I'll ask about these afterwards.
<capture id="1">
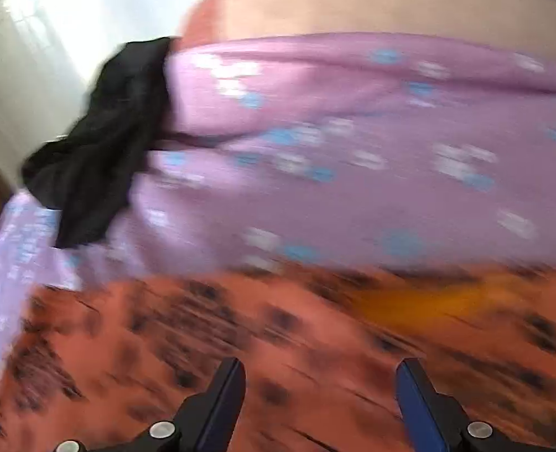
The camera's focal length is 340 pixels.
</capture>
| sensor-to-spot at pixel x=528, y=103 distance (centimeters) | 28.0 |
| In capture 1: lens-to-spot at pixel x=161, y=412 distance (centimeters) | 16.0 |
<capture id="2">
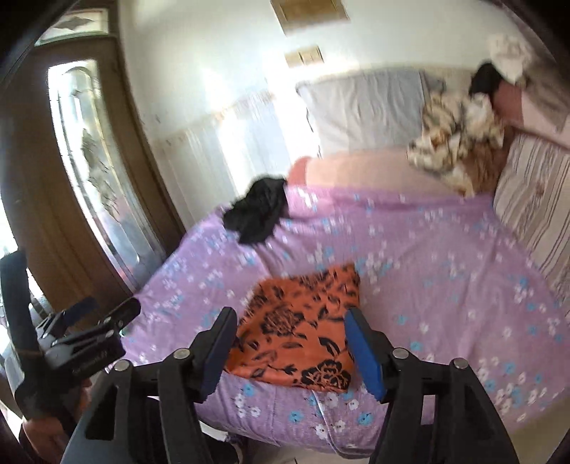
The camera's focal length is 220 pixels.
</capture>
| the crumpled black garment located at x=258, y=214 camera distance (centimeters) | 85.0 |
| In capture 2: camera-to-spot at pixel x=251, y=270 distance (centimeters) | 66.6 |
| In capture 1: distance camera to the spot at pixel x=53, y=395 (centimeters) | 18.9 |
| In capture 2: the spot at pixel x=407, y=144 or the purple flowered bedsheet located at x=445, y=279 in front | purple flowered bedsheet located at x=445, y=279 |
